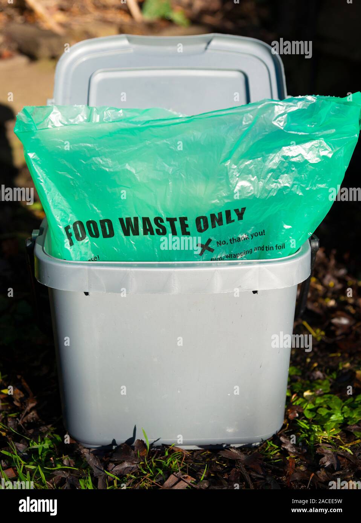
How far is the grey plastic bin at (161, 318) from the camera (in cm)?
70.4
